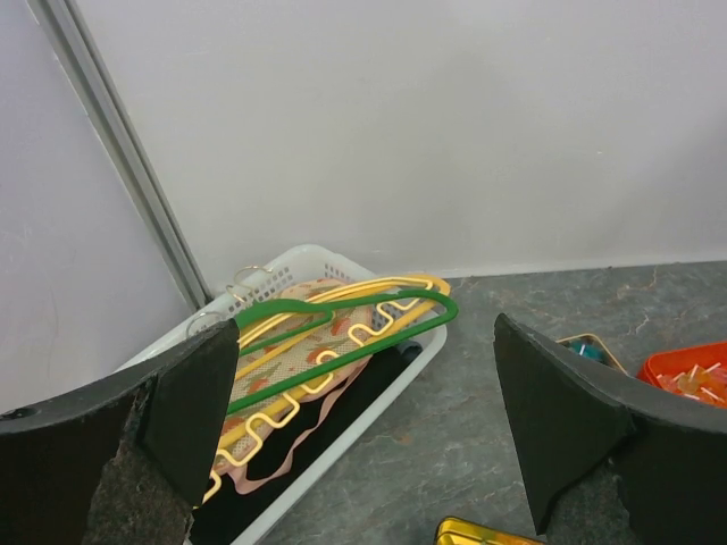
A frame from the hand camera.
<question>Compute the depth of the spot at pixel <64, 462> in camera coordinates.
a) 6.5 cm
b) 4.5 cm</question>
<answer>a</answer>
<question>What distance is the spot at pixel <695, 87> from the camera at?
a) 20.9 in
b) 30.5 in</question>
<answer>a</answer>
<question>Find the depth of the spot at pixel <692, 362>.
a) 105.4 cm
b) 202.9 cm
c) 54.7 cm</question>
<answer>c</answer>
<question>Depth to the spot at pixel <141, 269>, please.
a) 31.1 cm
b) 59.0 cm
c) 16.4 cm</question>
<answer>b</answer>
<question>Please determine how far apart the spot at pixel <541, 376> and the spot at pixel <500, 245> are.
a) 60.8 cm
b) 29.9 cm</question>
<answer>a</answer>
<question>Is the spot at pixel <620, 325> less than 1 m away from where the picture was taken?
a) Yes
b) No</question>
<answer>a</answer>
